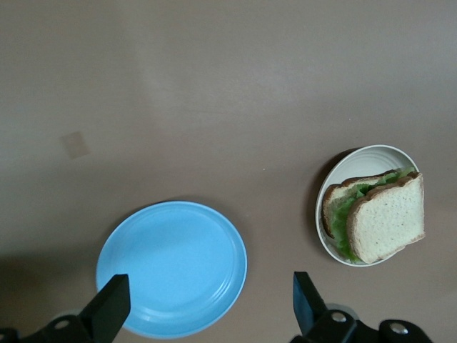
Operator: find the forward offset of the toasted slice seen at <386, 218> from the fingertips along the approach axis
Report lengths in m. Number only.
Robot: 0.238
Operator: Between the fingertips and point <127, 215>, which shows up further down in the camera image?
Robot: the fingertips
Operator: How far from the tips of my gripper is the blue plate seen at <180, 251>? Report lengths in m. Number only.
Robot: 0.232
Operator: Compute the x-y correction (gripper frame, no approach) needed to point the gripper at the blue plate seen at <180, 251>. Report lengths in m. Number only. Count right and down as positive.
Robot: -0.060, +0.064
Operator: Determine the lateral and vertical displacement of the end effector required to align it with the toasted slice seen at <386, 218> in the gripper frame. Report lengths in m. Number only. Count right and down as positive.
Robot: +0.238, +0.023
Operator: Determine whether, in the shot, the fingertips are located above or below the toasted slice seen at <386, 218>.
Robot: below
